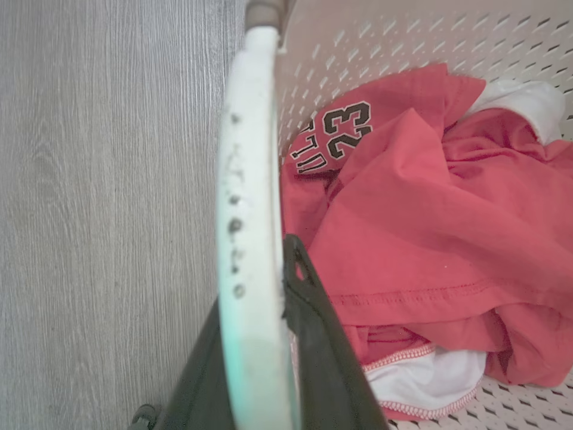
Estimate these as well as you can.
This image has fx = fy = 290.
[request] Is the white garment located at (522, 101) or is the point at (129, 72) the farther one from the camera? Format: JSON
[reply] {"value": "point at (129, 72)"}
[request] What is the Euclidean distance between the point at (187, 306) and the white garment located at (522, 101) (centimeters)? Format: JSON
[reply] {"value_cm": 36.3}
[request] Which of the point at (173, 342) and the point at (547, 132) is at the front, depth-wise? Format: JSON
[reply] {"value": "point at (547, 132)"}
[request] Ranking the point at (497, 260) and the point at (516, 118) by distance from the camera, which comes out farther? Format: JSON
[reply] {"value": "point at (516, 118)"}
